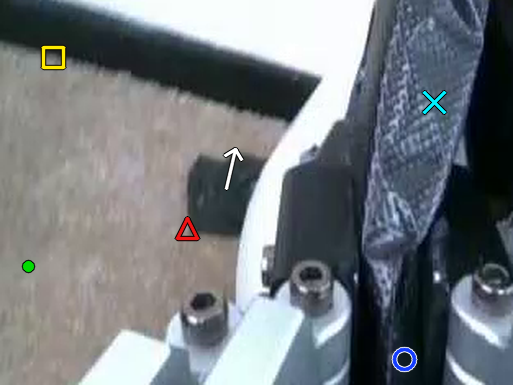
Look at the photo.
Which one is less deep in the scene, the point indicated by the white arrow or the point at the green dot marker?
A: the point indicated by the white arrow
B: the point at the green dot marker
B
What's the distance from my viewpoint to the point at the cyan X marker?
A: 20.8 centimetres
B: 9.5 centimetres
B
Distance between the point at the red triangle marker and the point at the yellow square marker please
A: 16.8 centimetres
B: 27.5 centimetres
A
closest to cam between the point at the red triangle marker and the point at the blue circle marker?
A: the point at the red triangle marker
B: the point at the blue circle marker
B
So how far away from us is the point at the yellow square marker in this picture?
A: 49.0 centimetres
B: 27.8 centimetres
A
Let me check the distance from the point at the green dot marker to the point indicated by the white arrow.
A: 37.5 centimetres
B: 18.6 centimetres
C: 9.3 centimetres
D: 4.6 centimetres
B
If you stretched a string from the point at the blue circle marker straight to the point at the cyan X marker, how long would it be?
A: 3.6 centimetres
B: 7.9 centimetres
A
